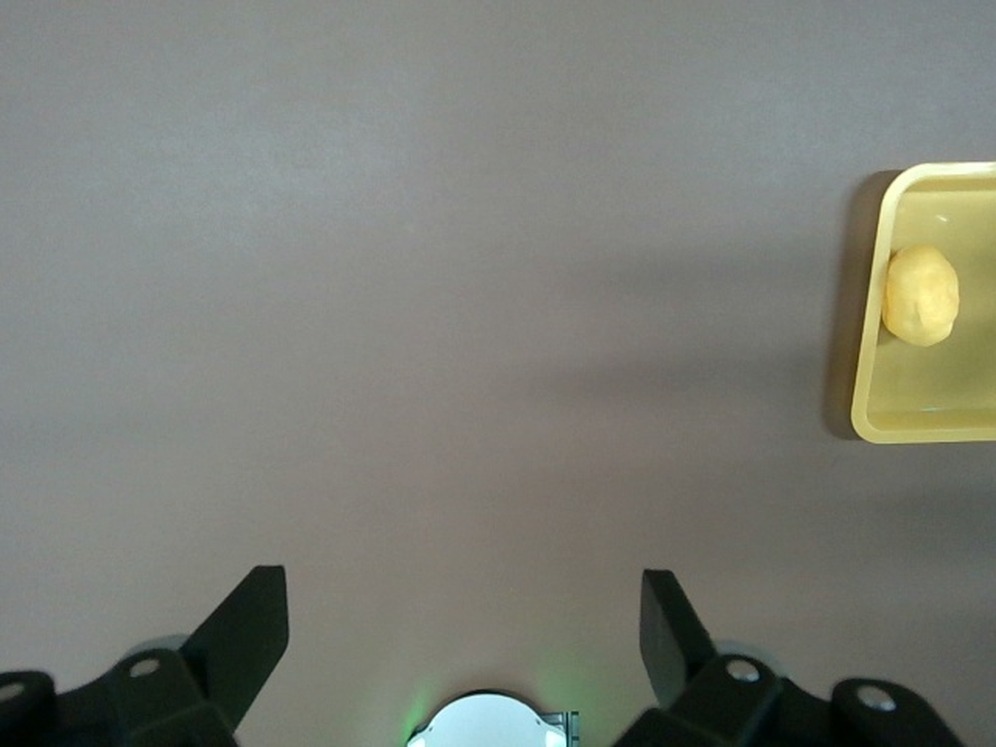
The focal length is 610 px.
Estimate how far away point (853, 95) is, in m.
0.526
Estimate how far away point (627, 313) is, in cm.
57.3
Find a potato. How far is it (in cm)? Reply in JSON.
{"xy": [918, 294], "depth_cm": 53.6}
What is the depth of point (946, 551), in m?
0.640
